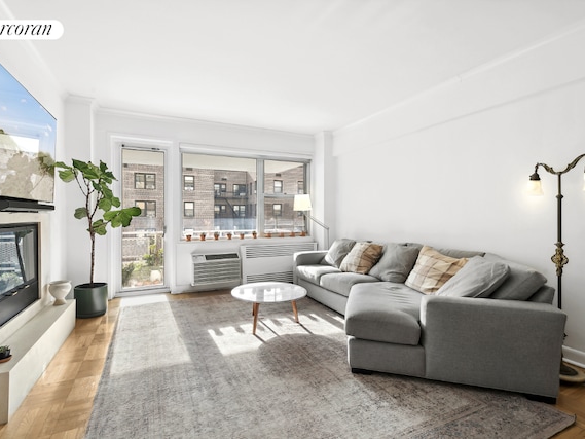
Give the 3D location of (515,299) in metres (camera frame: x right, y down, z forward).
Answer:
(1.53, 0.55, 2.19)

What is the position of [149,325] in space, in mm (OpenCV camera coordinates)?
(-1505, 1112, 3205)

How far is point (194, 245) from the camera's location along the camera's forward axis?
466 cm

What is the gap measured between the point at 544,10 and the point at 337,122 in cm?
281

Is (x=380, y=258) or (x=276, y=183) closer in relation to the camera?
(x=380, y=258)

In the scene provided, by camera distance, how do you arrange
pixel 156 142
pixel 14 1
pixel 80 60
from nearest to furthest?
1. pixel 14 1
2. pixel 80 60
3. pixel 156 142

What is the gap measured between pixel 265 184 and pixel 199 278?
6.36 ft

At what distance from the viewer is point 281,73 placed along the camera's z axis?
3.13 metres

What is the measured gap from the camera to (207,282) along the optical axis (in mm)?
4520

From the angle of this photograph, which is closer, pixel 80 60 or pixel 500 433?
pixel 500 433

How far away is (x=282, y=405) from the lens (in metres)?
1.89

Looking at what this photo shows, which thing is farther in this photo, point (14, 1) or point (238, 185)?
point (238, 185)

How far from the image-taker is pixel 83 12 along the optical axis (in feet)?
7.08

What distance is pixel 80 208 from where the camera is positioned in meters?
3.47

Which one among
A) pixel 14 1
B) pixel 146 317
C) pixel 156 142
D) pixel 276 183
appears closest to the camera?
pixel 14 1

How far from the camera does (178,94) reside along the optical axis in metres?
3.61

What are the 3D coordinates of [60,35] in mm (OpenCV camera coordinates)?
(-1811, -1433, 2346)

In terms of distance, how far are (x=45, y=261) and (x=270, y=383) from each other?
2.45 metres

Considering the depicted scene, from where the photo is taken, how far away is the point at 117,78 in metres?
3.21

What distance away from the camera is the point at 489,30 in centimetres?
245

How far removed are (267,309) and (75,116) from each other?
333cm

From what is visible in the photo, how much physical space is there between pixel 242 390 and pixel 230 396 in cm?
9

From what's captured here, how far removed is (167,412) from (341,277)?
232cm
